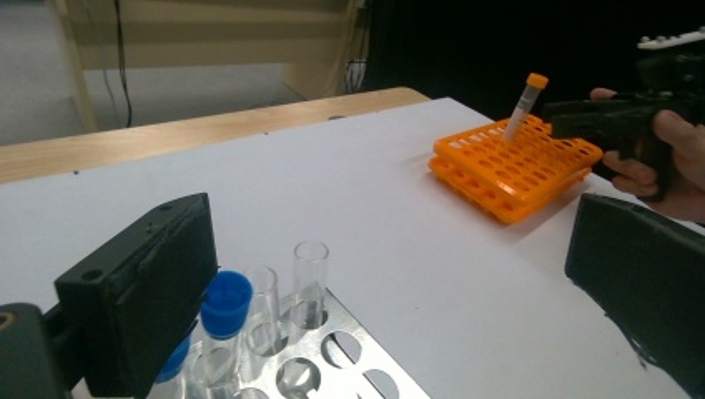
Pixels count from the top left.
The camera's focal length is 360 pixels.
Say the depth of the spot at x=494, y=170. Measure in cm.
38.7 cm
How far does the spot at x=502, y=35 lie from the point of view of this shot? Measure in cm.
118.6 cm
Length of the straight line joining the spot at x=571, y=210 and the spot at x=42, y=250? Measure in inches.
20.9 in
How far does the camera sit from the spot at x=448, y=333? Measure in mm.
268 mm
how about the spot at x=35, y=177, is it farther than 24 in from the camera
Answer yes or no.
no
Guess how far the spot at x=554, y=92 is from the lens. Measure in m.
1.082 m
